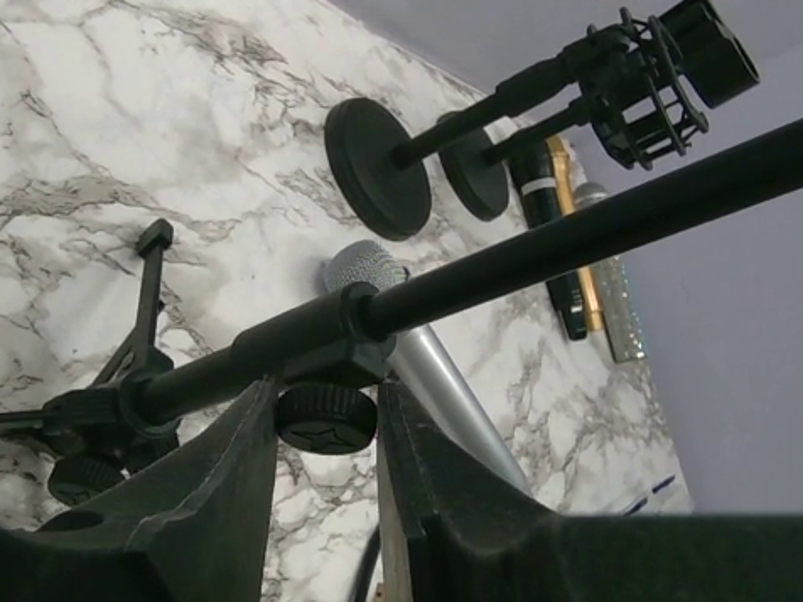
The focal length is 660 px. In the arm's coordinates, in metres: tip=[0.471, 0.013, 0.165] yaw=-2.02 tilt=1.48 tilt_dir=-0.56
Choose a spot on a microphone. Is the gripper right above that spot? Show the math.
Microphone: pixel (420, 363)
Spot straight below the gripper: (332, 399)
Error right in the picture ≈ 0.196 m
Error up in the picture ≈ 0.125 m
Picture right, in the arm's axes = (cos(yaw), sin(yaw)) = (cos(-2.02), sin(-2.02)) = (-0.434, -0.901)
Picture up, in the arm's axes = (-sin(yaw), cos(yaw)) = (0.901, -0.434)
Move = error right × picture right + error up × picture up = 0.196 × (-0.434, -0.901) + 0.125 × (0.901, -0.434) = (0.028, -0.231) m
Target = tip + move = (0.471, 0.013) + (0.028, -0.231) = (0.499, -0.218) m
Distance to move = √(0.028² + (-0.231)²) = 0.233 m
Lined up (within 0.02 m)? 0.233 ≥ 0.02, so no
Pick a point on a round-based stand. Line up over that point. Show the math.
Round-based stand: pixel (387, 194)
Spot straight below the gripper: (332, 399)
Error right in the picture ≈ 0.179 m
Error up in the picture ≈ 0.254 m
Picture right, in the arm's axes = (cos(yaw), sin(yaw)) = (cos(-2.02), sin(-2.02)) = (-0.434, -0.901)
Picture up, in the arm's axes = (-sin(yaw), cos(yaw)) = (0.901, -0.434)
Move = error right × picture right + error up × picture up = 0.179 × (-0.434, -0.901) + 0.254 × (0.901, -0.434) = (0.151, -0.272) m
Target = tip + move = (0.471, 0.013) + (0.151, -0.272) = (0.622, -0.259) m
Distance to move = √(0.151² + (-0.272)²) = 0.311 m
Lined up already (within 0.02 m)? 0.311 ≥ 0.02, so no
